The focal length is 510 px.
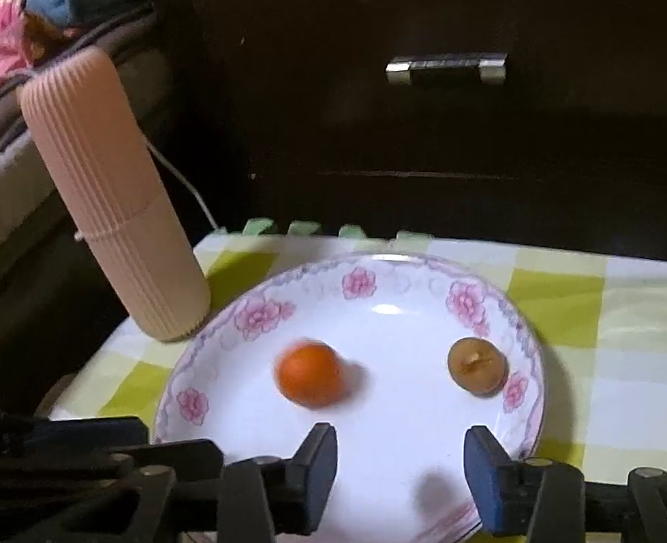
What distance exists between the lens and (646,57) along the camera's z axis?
28.1 cm

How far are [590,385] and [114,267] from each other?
0.904 feet

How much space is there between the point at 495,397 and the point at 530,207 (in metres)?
0.23

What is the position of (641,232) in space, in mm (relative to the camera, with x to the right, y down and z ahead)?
(248, -37, 361)

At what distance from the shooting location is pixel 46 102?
23.2 centimetres

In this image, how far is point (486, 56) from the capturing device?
0.33 metres

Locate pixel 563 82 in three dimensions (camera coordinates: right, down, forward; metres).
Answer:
(0.160, -0.140, 0.323)

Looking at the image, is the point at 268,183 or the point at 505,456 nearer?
the point at 505,456

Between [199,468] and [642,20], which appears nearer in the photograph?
[199,468]

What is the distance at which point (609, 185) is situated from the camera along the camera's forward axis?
0.35 metres

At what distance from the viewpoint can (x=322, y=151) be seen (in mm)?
455

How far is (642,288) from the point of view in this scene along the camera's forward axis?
24.3cm

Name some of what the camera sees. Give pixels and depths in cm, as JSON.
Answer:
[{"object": "dark wooden drawer cabinet", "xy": [448, 70], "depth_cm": 34.6}, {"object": "tall ribbed pink container", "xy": [114, 200], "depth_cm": 26.8}, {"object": "small brown fruit", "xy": [475, 365], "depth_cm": 21.5}, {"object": "small orange fruit", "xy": [310, 373], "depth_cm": 23.5}]

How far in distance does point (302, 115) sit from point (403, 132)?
0.09 meters

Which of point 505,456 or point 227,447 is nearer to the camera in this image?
point 505,456

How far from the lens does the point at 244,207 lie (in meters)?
0.54

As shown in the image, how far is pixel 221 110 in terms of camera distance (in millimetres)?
471

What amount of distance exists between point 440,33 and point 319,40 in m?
0.10
